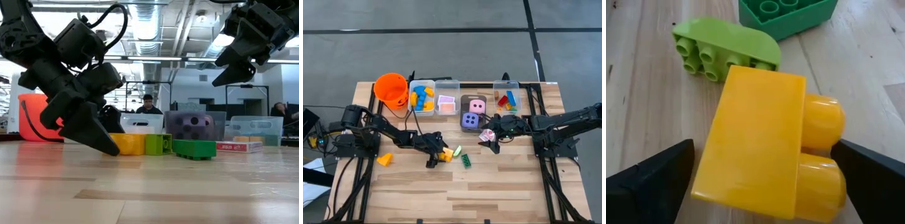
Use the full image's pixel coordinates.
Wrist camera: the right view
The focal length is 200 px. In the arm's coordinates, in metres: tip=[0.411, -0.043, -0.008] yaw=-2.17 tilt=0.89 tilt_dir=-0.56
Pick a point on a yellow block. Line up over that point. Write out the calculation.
Yellow block: at (761, 144)
Where the gripper would land: (766, 149)
Gap right in the image ≈ -0.003 m
Gap up in the image ≈ -0.009 m (measured in the arm's xy plane; from this camera angle, the point appears above the landing spot)
Image right, in the arm's axes = (cos(yaw), sin(yaw)) = (cos(-2.17), sin(-2.17)) = (-0.564, -0.826)
Image up, in the arm's axes = (-sin(yaw), cos(yaw)) = (0.826, -0.564)
Move = gap right × image right + gap up × image up = -0.003 × (-0.564, -0.826) + (-0.009) × (0.826, -0.564) = (-0.006, 0.008) m
New position = tip + move = (0.411, -0.043) + (-0.006, 0.008) = (0.405, -0.035) m
Length of the move = √((-0.006)² + 0.008²) = 0.010 m
Lined up to begin with (within 0.02 m)? 0.010 < 0.02, so yes
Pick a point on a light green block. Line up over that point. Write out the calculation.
Light green block: at (726, 48)
Where the gripper would land: (766, 149)
Gap right in the image ≈ -0.020 m
Gap up in the image ≈ 0.046 m
Image right, in the arm's axes = (cos(yaw), sin(yaw)) = (cos(-2.17), sin(-2.17)) = (-0.564, -0.826)
Image up, in the arm's axes = (-sin(yaw), cos(yaw)) = (0.826, -0.564)
Move = gap right × image right + gap up × image up = -0.020 × (-0.564, -0.826) + 0.046 × (0.826, -0.564) = (0.049, -0.009) m
New position = tip + move = (0.411, -0.043) + (0.049, -0.009) = (0.460, -0.052) m
Length of the move = √(0.049² + (-0.009)²) = 0.050 m
Lined up to begin with (within 0.02 m)? 0.050 ≥ 0.02, so no
